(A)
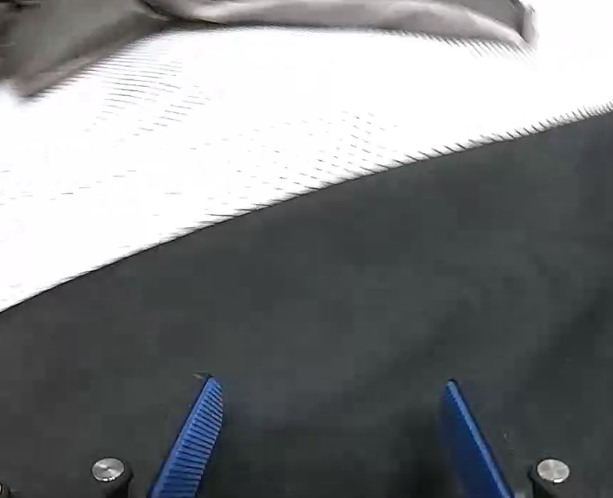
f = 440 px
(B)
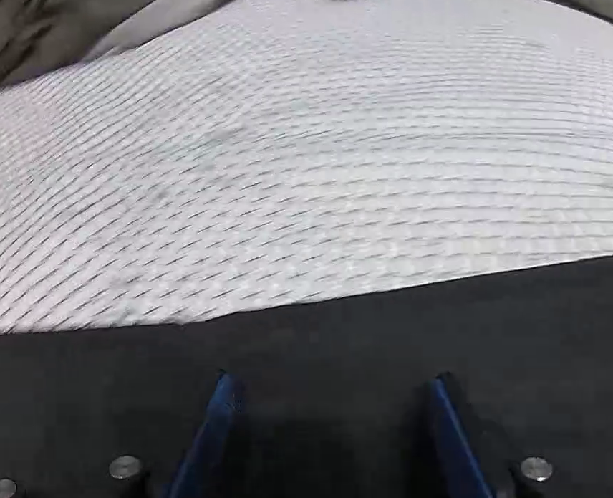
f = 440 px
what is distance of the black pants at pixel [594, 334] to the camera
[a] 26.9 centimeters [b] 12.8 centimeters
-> [b]
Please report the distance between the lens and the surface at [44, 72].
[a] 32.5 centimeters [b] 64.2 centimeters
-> [a]
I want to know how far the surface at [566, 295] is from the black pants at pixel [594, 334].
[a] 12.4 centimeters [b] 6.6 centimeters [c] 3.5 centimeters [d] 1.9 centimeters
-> [d]
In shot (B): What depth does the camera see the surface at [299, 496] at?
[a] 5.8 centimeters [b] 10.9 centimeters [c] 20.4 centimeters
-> [b]
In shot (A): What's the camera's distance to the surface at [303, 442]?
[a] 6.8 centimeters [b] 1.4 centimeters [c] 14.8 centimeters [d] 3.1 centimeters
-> [c]
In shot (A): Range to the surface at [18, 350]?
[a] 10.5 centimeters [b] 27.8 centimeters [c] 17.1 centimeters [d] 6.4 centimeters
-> [c]
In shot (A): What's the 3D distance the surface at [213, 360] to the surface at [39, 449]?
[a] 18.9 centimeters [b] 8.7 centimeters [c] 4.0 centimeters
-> [b]
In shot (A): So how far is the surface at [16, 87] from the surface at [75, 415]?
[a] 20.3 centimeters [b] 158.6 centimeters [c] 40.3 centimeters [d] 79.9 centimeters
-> [c]
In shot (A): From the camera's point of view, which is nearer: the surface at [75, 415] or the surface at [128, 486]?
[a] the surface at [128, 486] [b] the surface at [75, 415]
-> [a]
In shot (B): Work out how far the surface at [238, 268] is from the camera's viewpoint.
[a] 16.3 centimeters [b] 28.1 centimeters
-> [a]
